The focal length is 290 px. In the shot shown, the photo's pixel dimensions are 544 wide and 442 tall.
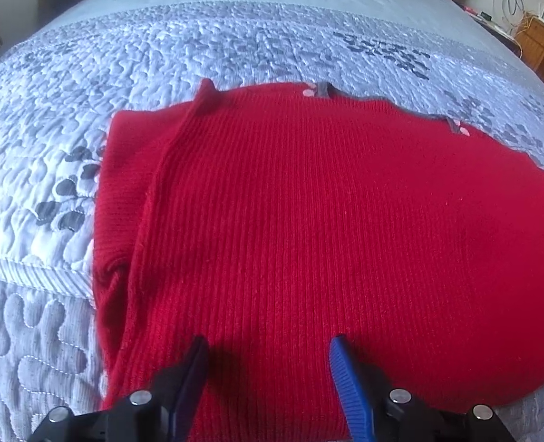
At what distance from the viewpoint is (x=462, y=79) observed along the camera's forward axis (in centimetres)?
40.3

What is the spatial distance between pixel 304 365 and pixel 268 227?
0.073 m

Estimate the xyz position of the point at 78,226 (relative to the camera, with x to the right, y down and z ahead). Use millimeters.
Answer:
(-124, -1, 159)

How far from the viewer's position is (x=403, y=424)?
56mm

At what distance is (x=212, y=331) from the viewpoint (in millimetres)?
122

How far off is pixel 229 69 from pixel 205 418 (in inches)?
13.09

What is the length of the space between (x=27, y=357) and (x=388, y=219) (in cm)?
22.7

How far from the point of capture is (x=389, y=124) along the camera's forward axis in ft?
0.808

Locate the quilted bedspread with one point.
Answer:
(8, 322)

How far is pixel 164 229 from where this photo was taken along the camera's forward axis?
0.145m

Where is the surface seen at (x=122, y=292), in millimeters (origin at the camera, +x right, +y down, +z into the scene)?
(-73, 33, 126)

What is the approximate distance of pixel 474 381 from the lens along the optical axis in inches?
4.38

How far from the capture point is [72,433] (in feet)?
0.159

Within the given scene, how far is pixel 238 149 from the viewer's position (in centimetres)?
18.9

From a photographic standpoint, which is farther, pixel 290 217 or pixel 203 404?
pixel 290 217

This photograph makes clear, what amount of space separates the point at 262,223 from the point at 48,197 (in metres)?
0.162

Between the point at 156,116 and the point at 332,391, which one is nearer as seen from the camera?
the point at 332,391

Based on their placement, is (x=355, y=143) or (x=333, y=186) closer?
(x=333, y=186)
